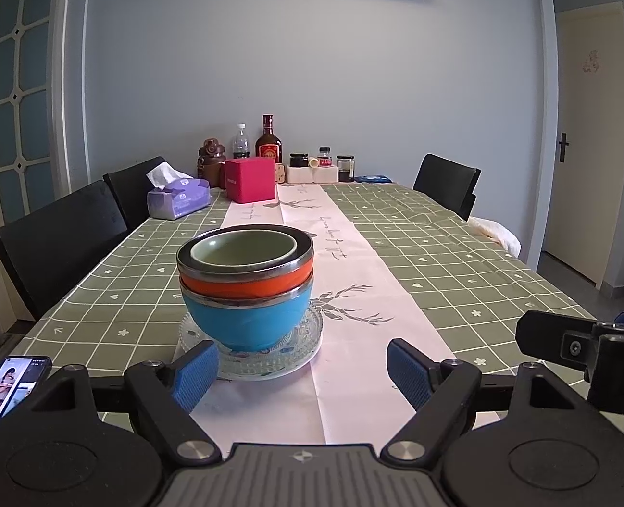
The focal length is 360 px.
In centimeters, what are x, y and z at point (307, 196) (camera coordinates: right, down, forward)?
(-1.2, -17.5, 109.2)

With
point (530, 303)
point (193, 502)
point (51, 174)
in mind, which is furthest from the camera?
point (51, 174)

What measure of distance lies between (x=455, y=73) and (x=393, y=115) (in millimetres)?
360

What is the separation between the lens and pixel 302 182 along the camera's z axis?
1306 millimetres

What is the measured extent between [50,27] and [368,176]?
5.457 ft

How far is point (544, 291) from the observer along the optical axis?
48.9 cm

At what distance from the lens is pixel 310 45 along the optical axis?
1.216 m

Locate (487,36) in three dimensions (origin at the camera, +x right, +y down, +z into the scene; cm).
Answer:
(78.7, -96.8, 124.6)

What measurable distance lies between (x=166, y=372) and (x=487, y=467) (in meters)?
0.091

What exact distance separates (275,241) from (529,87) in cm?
164.8

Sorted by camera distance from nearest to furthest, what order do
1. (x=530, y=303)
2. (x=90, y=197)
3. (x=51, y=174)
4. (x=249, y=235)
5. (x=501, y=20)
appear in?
(x=249, y=235) < (x=530, y=303) < (x=90, y=197) < (x=501, y=20) < (x=51, y=174)

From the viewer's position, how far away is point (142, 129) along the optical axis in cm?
125.2

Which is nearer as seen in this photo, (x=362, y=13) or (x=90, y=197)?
(x=90, y=197)

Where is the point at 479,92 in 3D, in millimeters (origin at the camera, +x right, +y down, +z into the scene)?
(735, -709, 1337)

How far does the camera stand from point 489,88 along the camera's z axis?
52.52 inches

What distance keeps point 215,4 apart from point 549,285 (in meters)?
1.411

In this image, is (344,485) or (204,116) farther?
(204,116)

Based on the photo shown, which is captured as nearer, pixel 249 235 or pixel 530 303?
pixel 249 235

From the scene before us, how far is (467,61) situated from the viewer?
1285 mm

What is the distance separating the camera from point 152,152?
4.220ft

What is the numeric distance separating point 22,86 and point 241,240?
1.783 metres

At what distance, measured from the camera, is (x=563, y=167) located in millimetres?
2445

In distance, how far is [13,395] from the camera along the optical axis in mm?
239
